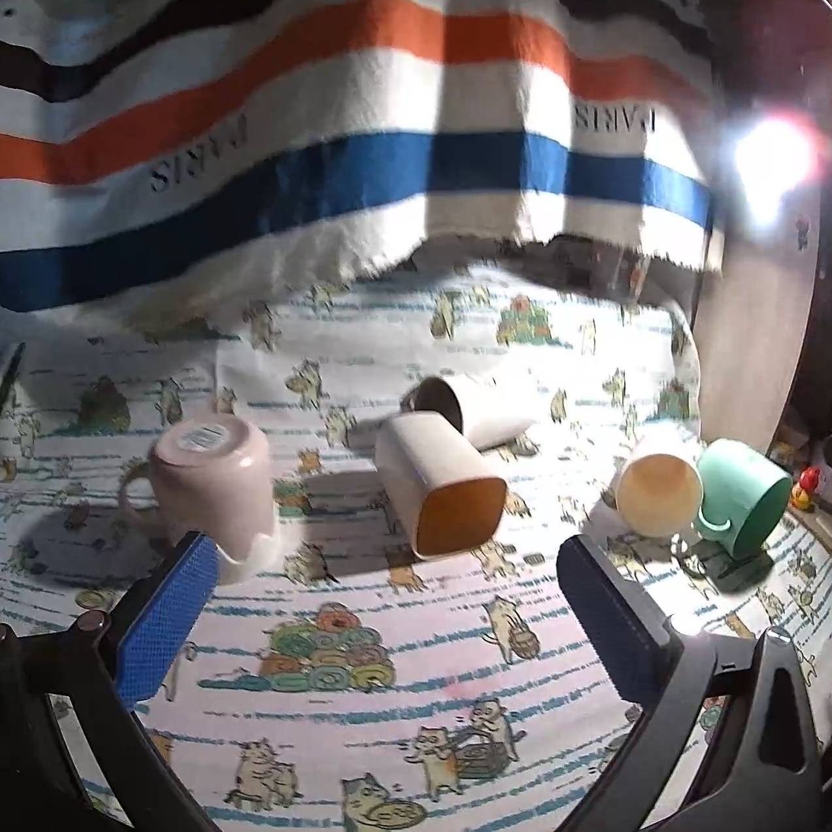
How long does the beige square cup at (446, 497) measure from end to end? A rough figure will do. close to 0.12 m
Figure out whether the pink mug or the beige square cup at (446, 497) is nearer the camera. It's the pink mug.
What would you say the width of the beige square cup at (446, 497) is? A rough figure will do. roughly 0.07 m
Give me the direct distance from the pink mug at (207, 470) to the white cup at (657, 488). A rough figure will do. About 0.33 m apart.
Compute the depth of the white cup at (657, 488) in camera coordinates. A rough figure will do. Depth: 0.27 m.
